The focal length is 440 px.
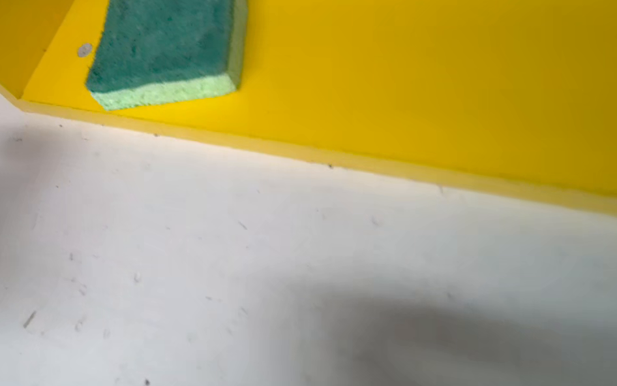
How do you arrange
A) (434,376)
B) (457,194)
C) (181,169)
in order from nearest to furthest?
1. (434,376)
2. (457,194)
3. (181,169)

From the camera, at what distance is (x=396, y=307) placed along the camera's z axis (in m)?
0.16

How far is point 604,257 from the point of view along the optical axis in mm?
159

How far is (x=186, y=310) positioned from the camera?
0.548 feet

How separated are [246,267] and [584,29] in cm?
13.6

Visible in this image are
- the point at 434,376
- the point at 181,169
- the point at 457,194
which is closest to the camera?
the point at 434,376

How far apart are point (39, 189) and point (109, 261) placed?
65mm

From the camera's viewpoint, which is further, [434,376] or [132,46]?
[132,46]

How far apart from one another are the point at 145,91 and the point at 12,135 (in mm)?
106

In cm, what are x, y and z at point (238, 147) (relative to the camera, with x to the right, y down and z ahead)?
(-3.2, -1.9, 19.1)

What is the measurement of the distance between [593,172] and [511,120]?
25 mm

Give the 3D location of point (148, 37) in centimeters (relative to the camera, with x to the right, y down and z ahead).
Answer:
(-7.4, -6.7, 19.0)

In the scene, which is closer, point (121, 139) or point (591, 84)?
point (591, 84)

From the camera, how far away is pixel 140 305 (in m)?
0.17

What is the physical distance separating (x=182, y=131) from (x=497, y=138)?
4.70 inches

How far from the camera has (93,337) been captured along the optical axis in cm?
16.7

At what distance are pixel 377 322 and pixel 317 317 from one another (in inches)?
0.74

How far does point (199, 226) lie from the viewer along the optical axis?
181 millimetres

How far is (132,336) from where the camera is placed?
16.6 cm

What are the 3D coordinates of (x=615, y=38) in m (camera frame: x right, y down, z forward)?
(0.093, -0.046, 0.174)

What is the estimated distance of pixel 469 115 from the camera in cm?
17.0

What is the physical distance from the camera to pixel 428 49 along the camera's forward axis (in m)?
0.18

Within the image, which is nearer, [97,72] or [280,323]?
[280,323]
